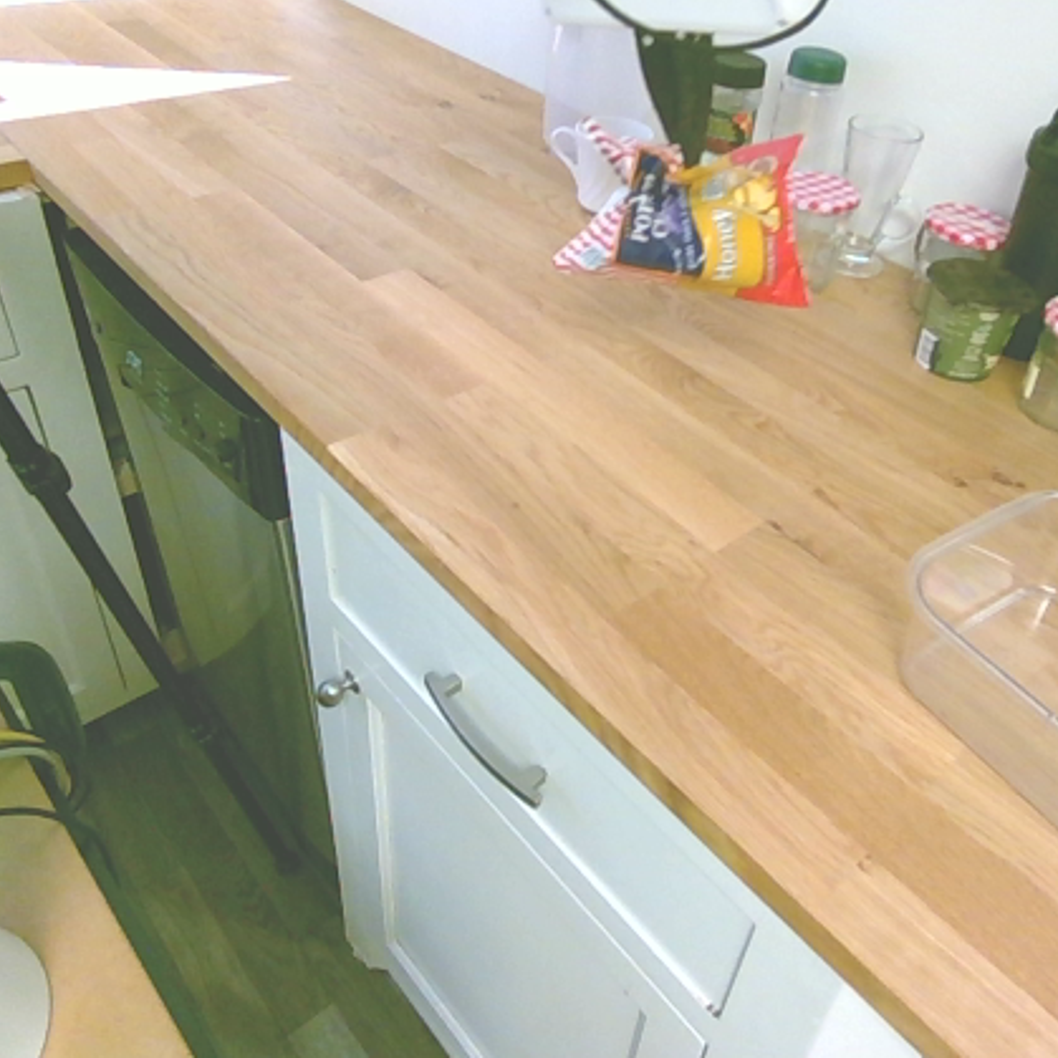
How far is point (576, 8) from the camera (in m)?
0.665
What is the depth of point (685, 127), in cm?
67.5
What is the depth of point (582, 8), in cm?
66.3
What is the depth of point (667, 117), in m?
0.679
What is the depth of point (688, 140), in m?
0.680
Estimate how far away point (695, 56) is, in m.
0.639
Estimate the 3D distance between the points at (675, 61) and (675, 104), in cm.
3.0
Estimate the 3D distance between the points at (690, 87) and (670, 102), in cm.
2.2
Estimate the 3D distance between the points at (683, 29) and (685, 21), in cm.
0.7
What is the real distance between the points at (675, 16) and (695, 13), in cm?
1.6
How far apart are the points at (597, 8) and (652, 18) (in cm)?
4.6
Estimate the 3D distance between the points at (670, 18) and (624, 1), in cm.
3.7
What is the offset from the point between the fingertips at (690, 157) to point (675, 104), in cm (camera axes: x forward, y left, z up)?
-3.4, 1.3, 2.6
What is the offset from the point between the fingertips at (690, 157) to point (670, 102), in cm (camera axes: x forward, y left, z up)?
-3.3, 1.6, 2.8
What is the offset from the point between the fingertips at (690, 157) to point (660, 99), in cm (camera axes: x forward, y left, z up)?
-2.8, 2.3, 3.1
